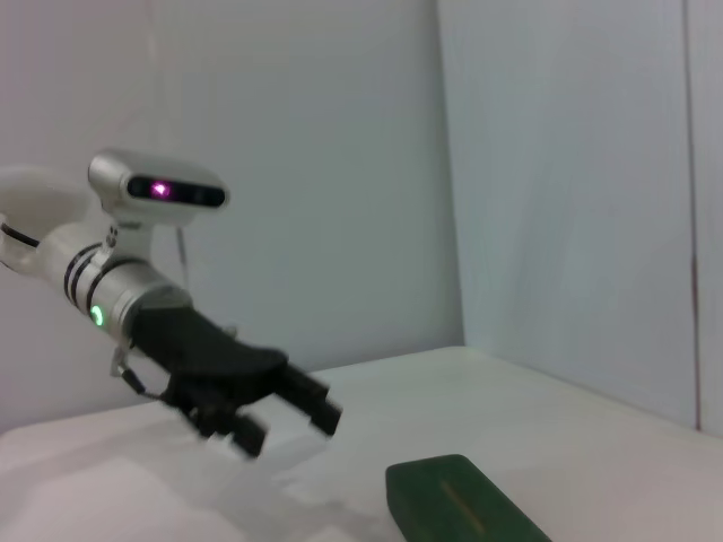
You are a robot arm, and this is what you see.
the spot at 415,401 observed depth:
731 mm
distance from camera to the spot at 272,276:
859 mm
the spot at 649,169 camera distance:
583 mm
Distance (the spot at 504,43, the spot at 282,468):
479 mm
depth to the spot at 504,43:
719 mm
